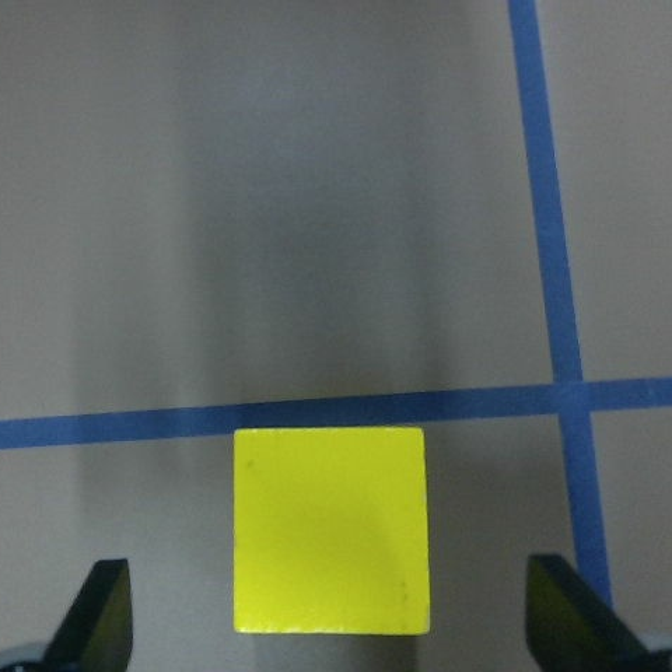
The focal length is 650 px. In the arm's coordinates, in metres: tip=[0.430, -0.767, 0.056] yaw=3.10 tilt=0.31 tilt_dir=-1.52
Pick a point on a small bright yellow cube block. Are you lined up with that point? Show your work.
Small bright yellow cube block: at (329, 529)
Going straight down, the gripper lands at: (323, 567)
Gap right in the picture ~ 0.002 m
Gap up in the picture ~ 0.009 m
Picture right, in the arm's axes = (cos(yaw), sin(yaw)) = (cos(3.10), sin(3.10)) = (-0.999, 0.042)
Picture up, in the arm's axes = (-sin(yaw), cos(yaw)) = (-0.042, -0.999)
Move = gap right * picture right + gap up * picture up = 0.002 * (-0.999, 0.042) + 0.009 * (-0.042, -0.999) = (-0.002, -0.009) m
Goal = tip + move = (0.430, -0.767) + (-0.002, -0.009) = (0.428, -0.776) m
Length of the move = sqrt((-0.002)**2 + (-0.009)**2) = 0.009 m
Lined up (within 0.02 m)? 0.009 < 0.02, so yes
